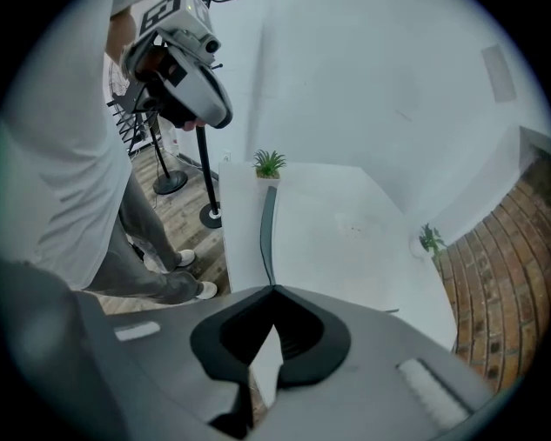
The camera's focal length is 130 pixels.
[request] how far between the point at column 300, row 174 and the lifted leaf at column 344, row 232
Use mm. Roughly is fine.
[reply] 214
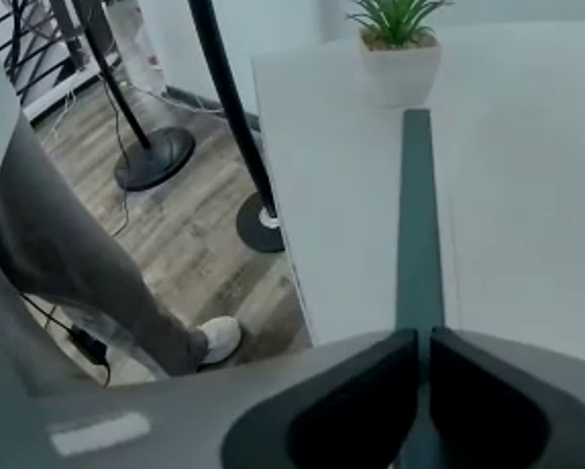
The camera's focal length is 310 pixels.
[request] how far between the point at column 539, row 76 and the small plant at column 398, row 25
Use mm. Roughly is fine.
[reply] 152
